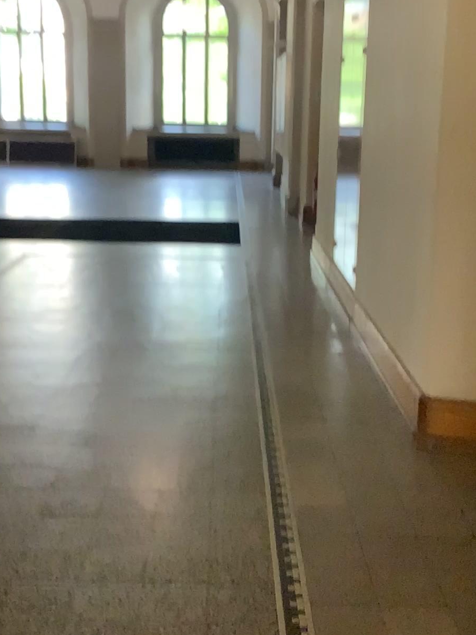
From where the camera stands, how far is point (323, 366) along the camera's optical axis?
466cm

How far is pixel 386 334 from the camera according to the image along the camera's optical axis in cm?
468

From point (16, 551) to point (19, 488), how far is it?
1.49 ft

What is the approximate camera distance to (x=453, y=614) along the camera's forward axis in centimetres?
248

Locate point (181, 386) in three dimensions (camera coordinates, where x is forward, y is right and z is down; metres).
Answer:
(4.32, -0.29, 0.34)

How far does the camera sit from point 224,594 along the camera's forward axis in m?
2.55

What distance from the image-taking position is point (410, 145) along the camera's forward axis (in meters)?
3.87

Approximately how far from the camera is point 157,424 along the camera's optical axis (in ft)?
12.6

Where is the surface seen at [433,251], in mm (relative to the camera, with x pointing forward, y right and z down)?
(3596, 836, -281)

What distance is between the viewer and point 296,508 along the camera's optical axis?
309 centimetres

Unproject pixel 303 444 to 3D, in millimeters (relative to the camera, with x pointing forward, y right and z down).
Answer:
(3644, 279, 538)

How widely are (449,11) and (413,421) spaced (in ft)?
5.68

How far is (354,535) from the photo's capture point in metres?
2.91

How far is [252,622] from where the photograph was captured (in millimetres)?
2427
